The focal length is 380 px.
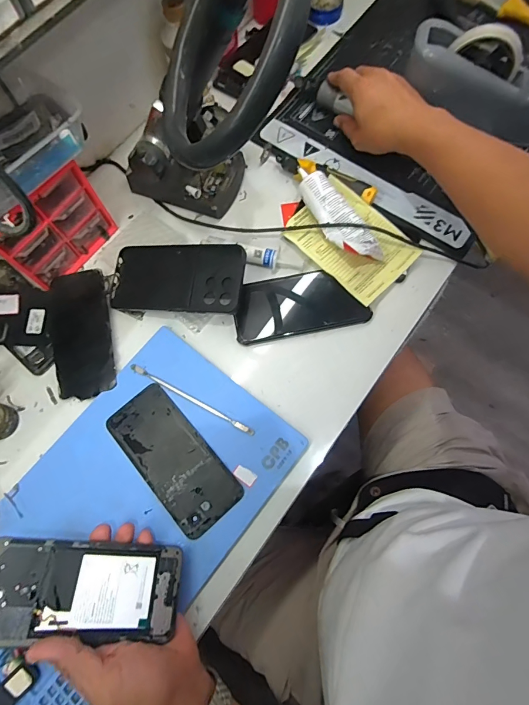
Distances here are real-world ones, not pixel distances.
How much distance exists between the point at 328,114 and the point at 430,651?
0.62 meters

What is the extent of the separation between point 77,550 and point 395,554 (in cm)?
29.9

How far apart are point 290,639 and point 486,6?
38.53 inches

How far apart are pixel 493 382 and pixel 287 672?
1.05m

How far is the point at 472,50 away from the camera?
18.21 inches

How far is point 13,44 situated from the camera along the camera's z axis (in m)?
0.28

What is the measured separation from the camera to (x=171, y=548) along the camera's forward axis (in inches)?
14.48

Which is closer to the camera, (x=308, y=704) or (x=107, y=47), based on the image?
(x=308, y=704)

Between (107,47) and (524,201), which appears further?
(107,47)

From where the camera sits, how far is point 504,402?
1192 millimetres

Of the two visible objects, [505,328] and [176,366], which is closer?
[176,366]

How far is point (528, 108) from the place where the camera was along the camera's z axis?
480 mm

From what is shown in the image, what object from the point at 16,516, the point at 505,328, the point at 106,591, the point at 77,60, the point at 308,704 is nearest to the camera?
the point at 106,591

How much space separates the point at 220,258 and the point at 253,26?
45.0 centimetres

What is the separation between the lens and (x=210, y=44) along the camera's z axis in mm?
317

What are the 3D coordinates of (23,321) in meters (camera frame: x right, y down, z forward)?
(-0.289, -0.037, 0.455)

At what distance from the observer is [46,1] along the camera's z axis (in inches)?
11.10

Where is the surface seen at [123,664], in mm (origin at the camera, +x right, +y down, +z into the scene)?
(-109, 240, 291)

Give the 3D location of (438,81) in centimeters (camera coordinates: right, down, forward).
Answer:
(21.5, -33.3, 46.6)

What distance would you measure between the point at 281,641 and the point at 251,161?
0.65 m

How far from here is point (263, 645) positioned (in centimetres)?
51.0

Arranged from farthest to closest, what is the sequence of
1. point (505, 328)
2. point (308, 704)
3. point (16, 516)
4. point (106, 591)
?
point (505, 328) → point (308, 704) → point (16, 516) → point (106, 591)

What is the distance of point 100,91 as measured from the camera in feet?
1.72
